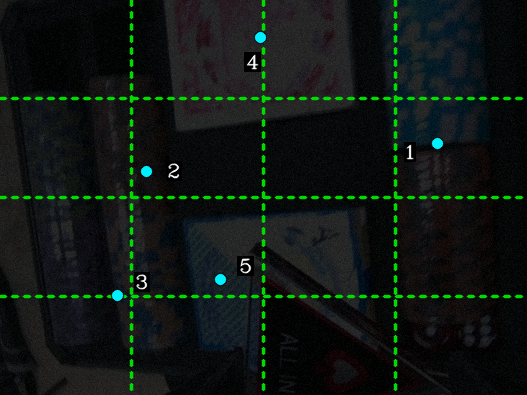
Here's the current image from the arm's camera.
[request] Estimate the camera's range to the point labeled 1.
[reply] About 18.1 centimetres.
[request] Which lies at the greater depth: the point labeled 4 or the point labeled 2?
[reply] The point labeled 2 is the farther one.
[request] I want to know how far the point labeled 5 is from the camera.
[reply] About 24.2 centimetres.
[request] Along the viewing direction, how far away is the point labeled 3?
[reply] The point labeled 3 sits about 27.2 centimetres away.
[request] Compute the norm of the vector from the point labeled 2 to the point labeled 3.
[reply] Somewhere around 6.5 centimetres.
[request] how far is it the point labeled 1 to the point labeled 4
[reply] The distance is about 9.0 centimetres.
